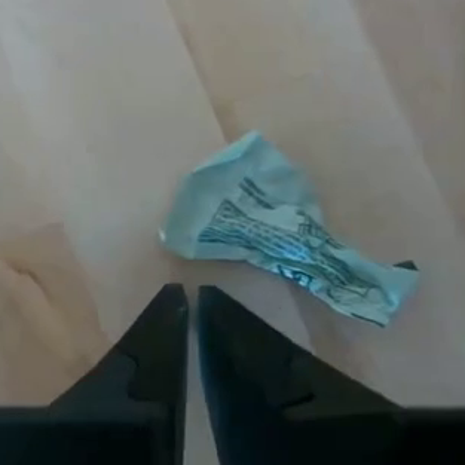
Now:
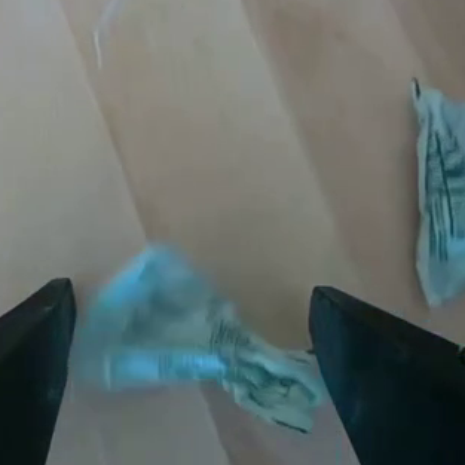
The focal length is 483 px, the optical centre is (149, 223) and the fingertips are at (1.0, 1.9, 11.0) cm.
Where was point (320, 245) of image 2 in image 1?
[396, 151]
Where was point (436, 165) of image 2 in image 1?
out of view
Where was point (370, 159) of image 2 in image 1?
[446, 64]
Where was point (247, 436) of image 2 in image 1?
[326, 322]
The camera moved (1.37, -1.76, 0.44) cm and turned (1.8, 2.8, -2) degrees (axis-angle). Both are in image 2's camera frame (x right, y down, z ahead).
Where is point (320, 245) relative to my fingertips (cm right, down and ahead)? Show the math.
Match in image 1: (396, 151)
Lens distortion: small
With the camera's turn undone = (396, 151) rotated by (-1.8, -2.8, 2) degrees = (368, 176)
Disparity in y = 176 - 245 = -69 px
Pixels from centre = 176 - 223 = -47 px
Depth = (focal length · move down - pixels from centre · move ahead) / disparity = (483 · (-1.76) - (-47) · 0.44) / (-69) = (-850.08 - (-20.68)) / (-69) = -829.4 / (-69) = 12.0 cm
Right of the camera = (x - centre x) · depth / focal length = (320 - 149) · 12.0 / 483 = 4.2 cm
Down from the camera = (y - centre y) · depth / focal length = (245 - 223) · 12.0 / 483 = 0.5 cm
Offset = (right, down, depth) - fingertips = (4.2, 0.5, 12.0) - (1.0, 1.9, 11.0) = (3.2, -1.4, 1.0) cm
Between the fingers? maybe
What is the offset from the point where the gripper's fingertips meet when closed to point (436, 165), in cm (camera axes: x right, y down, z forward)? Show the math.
Match in image 1: out of view, so can't triangulate
Depth by eye ≈ 11.3 cm
Right of the camera = (x - centre x) · depth / focal length = (436 - 149) · 11.3 / 483 = 6.7 cm
Down from the camera = (y - centre y) · depth / focal length = (165 - 223) · 11.3 / 483 = -1.4 cm
Offset = (right, down, depth) - fingertips = (6.7, -1.4, 11.3) - (1.0, 1.9, 11.0) = (5.7, -3.3, 0.3) cm
Between the fingers? no
